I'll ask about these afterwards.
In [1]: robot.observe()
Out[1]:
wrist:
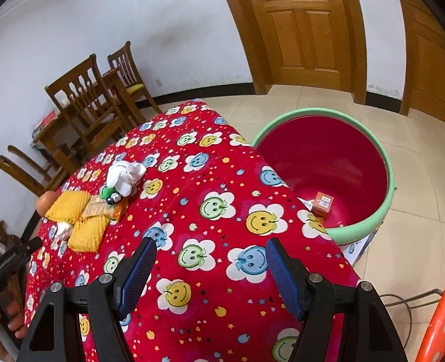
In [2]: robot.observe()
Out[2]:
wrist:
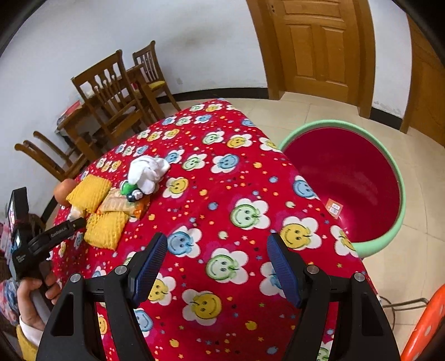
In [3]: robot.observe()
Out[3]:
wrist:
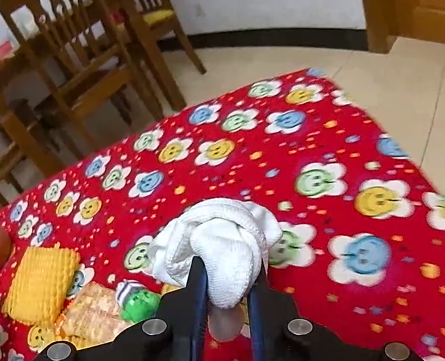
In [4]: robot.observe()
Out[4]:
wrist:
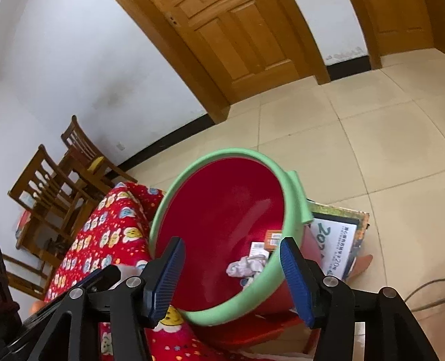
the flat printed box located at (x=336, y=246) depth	0.353 m.
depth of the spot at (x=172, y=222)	0.354 m.
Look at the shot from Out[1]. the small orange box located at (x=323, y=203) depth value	0.394 m.
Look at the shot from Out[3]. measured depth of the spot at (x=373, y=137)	0.235 m.
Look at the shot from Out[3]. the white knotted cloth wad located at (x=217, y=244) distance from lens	0.117 m.
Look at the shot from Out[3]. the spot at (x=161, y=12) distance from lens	1.485 m.
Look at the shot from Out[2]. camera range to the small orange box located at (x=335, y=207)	0.355 m.
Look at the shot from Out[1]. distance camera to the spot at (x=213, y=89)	1.722 m.
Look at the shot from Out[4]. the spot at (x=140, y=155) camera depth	2.135 m.
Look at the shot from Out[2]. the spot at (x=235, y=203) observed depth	0.182 m.
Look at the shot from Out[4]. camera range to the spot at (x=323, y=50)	1.061 m.
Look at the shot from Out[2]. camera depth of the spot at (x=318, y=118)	1.095 m.
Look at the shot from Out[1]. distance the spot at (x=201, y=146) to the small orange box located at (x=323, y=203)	0.310 m.
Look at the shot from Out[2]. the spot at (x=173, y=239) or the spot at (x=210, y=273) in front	The spot at (x=210, y=273).
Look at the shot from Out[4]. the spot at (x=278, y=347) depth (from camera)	0.473 m.
